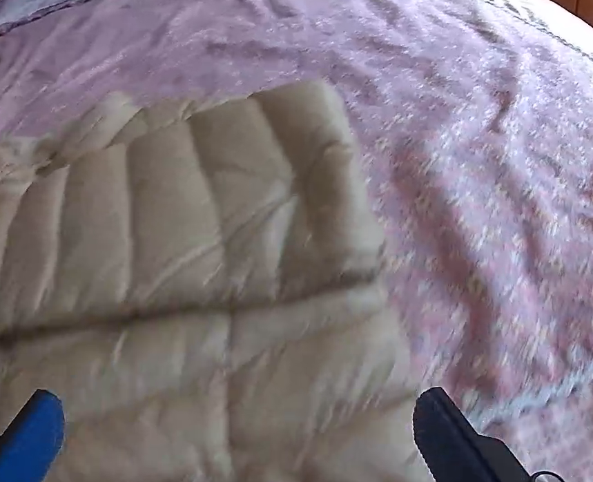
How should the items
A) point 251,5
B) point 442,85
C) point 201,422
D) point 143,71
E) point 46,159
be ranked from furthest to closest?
1. point 251,5
2. point 143,71
3. point 442,85
4. point 46,159
5. point 201,422

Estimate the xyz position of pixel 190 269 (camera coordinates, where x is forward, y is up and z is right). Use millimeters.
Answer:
(198, -13, -50)

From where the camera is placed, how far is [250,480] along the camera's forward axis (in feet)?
0.464

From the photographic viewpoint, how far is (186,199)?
227 millimetres

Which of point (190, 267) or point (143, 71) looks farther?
point (143, 71)

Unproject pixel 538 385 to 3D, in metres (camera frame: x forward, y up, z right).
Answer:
(0.172, -0.065, 0.118)

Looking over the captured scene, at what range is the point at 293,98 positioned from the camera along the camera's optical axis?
263mm

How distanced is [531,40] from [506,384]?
0.537m

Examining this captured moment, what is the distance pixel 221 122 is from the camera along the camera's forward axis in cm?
26.4

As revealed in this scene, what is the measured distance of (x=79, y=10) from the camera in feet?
3.036

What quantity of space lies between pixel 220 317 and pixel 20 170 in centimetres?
26.0

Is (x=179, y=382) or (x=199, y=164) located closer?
(x=179, y=382)

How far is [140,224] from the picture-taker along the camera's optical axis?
0.715 feet

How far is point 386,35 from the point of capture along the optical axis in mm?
495

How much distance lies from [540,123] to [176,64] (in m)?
0.406

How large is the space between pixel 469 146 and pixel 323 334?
0.679 ft

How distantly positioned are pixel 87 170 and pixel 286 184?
137 mm

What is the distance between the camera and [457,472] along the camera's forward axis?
0.260 ft

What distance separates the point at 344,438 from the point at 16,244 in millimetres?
218

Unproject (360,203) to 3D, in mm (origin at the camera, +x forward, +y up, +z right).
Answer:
(208, 19, 31)

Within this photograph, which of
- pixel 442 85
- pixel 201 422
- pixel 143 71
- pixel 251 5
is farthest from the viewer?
pixel 251 5

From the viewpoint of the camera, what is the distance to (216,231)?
8.31 inches
